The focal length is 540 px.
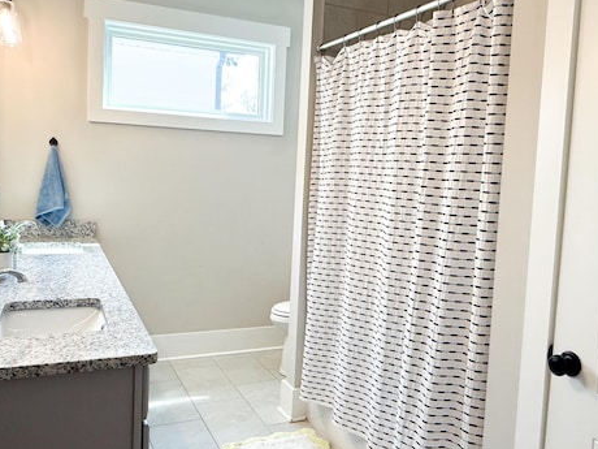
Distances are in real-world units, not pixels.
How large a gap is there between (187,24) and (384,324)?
2.33 m

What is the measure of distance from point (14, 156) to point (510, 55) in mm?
2746

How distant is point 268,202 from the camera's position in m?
3.77

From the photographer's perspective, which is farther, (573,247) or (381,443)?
(381,443)

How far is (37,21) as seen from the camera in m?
3.11

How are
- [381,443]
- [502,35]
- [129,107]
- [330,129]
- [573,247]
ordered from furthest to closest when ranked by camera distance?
[129,107] → [330,129] → [381,443] → [502,35] → [573,247]

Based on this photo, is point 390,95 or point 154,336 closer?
point 390,95

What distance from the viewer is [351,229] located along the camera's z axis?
2.32 meters

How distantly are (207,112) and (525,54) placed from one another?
8.28ft

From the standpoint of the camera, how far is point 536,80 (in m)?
1.38

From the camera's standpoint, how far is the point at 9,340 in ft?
5.08

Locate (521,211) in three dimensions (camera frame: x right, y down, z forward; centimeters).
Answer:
(59, -3, 141)

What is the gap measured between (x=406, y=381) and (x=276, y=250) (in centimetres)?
202

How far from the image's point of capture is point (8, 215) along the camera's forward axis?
315 cm

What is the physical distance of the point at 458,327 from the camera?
5.66ft

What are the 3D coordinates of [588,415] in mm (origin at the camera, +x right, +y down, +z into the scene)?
(683, 451, 1256)

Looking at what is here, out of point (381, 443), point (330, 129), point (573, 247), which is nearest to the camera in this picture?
point (573, 247)

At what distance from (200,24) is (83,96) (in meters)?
0.84

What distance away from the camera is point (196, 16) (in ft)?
11.2

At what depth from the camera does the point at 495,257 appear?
1528 millimetres

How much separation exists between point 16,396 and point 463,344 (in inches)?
50.2

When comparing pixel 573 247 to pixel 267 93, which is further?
pixel 267 93

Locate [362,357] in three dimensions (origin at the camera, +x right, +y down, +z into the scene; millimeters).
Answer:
(267, 556, 2274)
